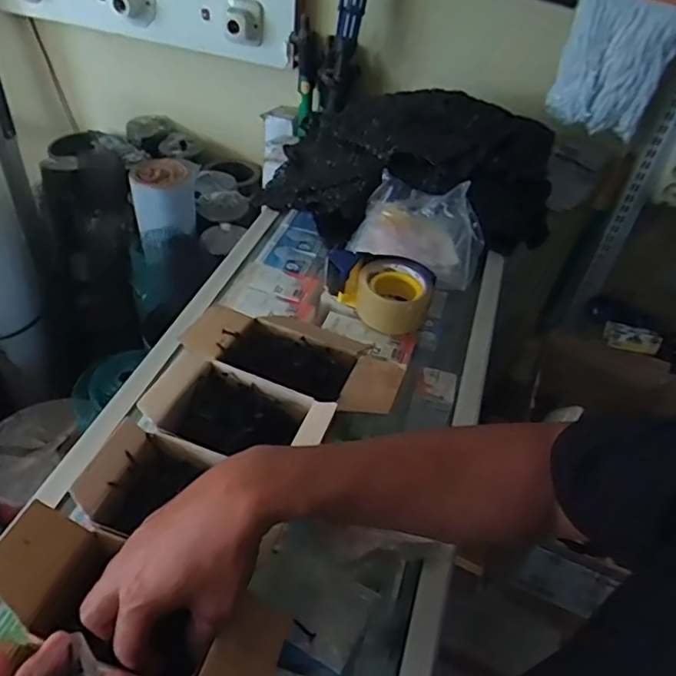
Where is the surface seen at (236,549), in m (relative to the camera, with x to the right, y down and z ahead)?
(-0.064, 0.133, 0.366)

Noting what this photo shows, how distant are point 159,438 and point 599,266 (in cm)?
116.1

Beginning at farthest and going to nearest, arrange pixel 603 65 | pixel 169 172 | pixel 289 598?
pixel 169 172, pixel 603 65, pixel 289 598

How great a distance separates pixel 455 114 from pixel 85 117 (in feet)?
3.78

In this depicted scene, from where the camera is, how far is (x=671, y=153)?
118.0 centimetres

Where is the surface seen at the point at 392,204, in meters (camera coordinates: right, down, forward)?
(0.086, -0.209, 0.913)

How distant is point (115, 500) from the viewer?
0.47 m

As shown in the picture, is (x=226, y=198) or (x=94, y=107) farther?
(x=94, y=107)

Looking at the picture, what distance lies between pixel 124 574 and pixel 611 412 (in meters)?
0.94

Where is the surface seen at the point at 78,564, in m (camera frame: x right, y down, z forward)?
(-0.192, 0.168, 0.431)

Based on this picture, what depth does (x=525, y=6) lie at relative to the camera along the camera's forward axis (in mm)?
1180

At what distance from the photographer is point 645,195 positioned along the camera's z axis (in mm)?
1247

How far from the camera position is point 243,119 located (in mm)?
1489

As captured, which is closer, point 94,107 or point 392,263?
point 392,263

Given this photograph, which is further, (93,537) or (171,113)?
(171,113)

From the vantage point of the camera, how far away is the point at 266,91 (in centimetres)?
139.0

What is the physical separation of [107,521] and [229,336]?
23.0 centimetres

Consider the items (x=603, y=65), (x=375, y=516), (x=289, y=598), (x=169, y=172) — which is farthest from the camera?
(x=169, y=172)

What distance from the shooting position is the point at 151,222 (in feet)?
3.72

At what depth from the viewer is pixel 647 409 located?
108.4cm

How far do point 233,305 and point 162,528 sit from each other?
46.5 cm

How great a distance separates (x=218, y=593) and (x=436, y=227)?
2.210ft

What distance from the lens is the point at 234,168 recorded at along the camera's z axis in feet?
4.87
